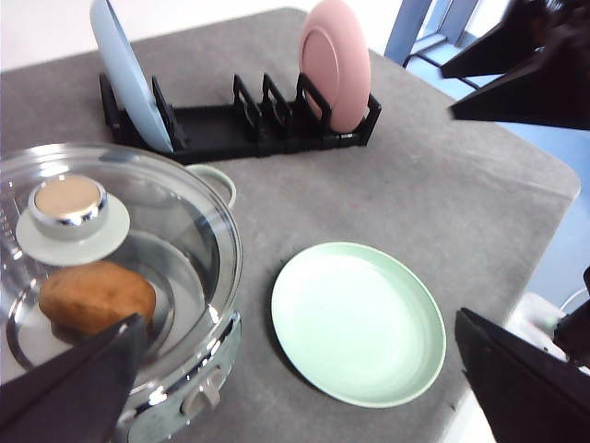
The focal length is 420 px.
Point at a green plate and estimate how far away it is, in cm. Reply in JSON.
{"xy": [359, 327], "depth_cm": 48.8}
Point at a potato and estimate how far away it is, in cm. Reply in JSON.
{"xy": [87, 297], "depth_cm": 33.2}
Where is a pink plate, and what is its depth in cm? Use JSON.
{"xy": [335, 53], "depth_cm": 59.6}
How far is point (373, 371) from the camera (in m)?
0.456
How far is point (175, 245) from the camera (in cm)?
44.2
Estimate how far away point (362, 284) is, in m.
0.529
